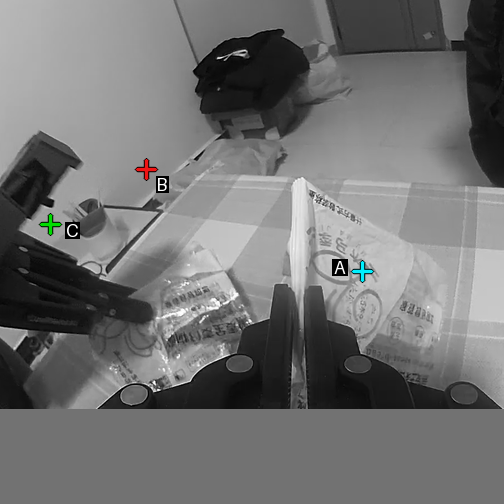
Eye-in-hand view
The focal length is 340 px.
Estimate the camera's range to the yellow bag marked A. 13.9 cm.
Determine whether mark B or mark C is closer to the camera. Mark C.
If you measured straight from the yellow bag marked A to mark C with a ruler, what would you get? 108.8 cm.
